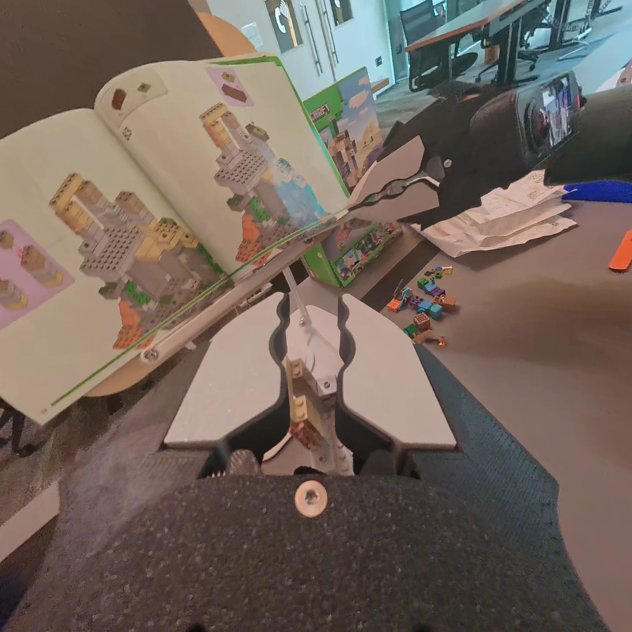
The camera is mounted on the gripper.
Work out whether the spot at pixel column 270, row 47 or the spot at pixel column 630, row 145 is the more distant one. That's the spot at pixel column 270, row 47.
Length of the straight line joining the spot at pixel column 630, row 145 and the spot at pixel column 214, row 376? Close to 12.7in.
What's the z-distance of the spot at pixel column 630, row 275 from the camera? 12.3in or so.
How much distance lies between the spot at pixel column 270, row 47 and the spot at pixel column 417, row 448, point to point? 215.8in
